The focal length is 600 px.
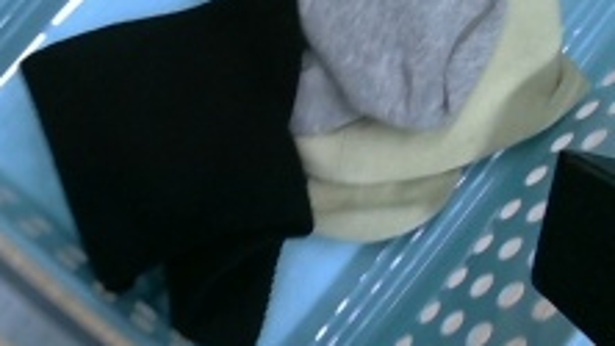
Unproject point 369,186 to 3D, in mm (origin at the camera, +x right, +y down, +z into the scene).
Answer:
(21, 5, 219)

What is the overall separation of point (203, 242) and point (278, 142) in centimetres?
4.0

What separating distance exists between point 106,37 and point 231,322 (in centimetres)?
10.1

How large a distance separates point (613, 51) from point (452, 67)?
0.074 metres

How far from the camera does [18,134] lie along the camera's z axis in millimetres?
204

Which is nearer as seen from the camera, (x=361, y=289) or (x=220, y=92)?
(x=220, y=92)

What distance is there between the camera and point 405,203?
0.717ft

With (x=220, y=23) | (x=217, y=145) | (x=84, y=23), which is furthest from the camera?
(x=84, y=23)

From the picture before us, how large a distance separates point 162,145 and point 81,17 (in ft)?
0.265

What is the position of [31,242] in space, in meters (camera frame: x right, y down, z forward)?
(-0.080, 0.020, 0.164)

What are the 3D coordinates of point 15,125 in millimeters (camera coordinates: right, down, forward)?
(-106, -17, 204)

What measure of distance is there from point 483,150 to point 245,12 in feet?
0.318

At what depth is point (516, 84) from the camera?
22.9 centimetres

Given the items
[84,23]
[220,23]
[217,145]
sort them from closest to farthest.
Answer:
[217,145]
[220,23]
[84,23]

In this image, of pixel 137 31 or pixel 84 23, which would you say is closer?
pixel 137 31

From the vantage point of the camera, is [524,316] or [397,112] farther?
[397,112]

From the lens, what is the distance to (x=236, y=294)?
19.6cm

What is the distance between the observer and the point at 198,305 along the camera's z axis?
18.9 centimetres

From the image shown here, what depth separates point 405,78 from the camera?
7.96 inches

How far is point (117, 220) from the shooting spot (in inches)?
6.62

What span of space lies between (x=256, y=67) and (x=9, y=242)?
90mm

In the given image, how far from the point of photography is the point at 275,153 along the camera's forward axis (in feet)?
0.577

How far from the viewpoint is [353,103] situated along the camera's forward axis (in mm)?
203
